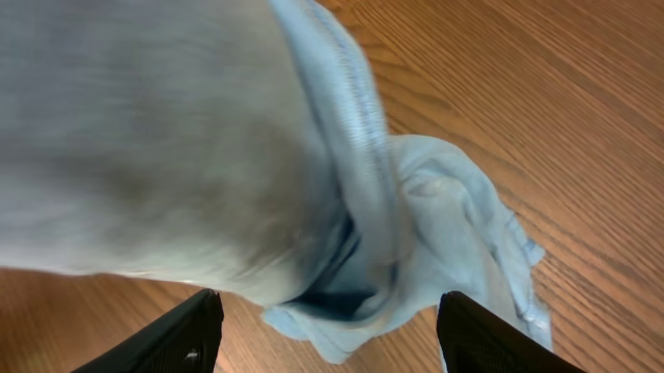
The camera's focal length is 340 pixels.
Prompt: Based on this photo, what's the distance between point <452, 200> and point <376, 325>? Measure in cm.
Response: 11.3 cm

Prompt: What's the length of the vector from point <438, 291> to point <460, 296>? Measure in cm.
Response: 18.4 cm

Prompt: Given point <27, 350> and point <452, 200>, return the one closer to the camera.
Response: Point <452, 200>

